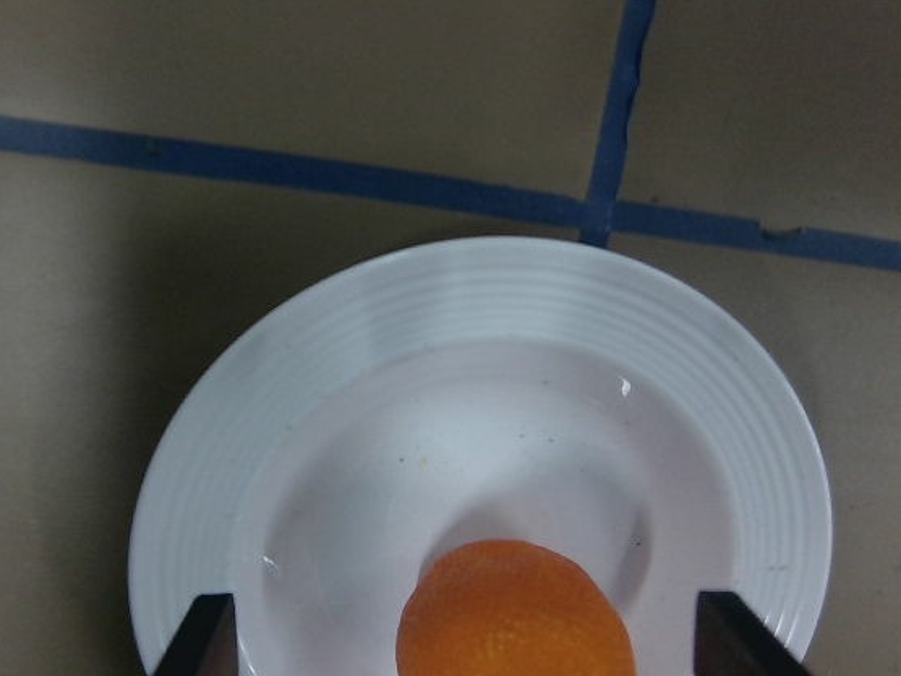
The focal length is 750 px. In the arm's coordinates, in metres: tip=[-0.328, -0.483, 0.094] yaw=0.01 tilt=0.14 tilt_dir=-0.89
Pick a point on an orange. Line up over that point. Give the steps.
Orange: at (512, 642)
Where the gripper would land: (415, 457)
Error right in the image ≈ 0.022 m
Error up in the image ≈ -0.035 m
Image right, in the arm's axes = (cos(yaw), sin(yaw)) = (cos(0.01), sin(0.01)) = (1.000, 0.010)
Image up, in the arm's axes = (-sin(yaw), cos(yaw)) = (-0.010, 1.000)
Move = error right · image right + error up · image up = 0.022 · (1.000, 0.010) + (-0.035) · (-0.010, 1.000) = (0.022, -0.035) m
Target = tip + move = (-0.328, -0.483) + (0.022, -0.035) = (-0.306, -0.518) m
Length of the move = √(0.022² + (-0.035)²) = 0.041 m
Lined up before the move (within 0.02 m)? 0.041 ≥ 0.02, so no
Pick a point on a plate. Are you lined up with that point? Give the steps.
Plate: at (454, 391)
Where the gripper would land: (415, 457)
Error right in the image ≈ 0.012 m
Error up in the image ≈ 0.026 m
Image right, in the arm's axes = (cos(yaw), sin(yaw)) = (cos(0.01), sin(0.01)) = (1.000, 0.010)
Image up, in the arm's axes = (-sin(yaw), cos(yaw)) = (-0.010, 1.000)
Move = error right · image right + error up · image up = 0.012 · (1.000, 0.010) + 0.026 · (-0.010, 1.000) = (0.012, 0.026) m
Target = tip + move = (-0.328, -0.483) + (0.012, 0.026) = (-0.316, -0.457) m
Length of the move = √(0.012² + 0.026²) = 0.029 m
Lined up (within 0.02 m)? 0.029 ≥ 0.02, so no
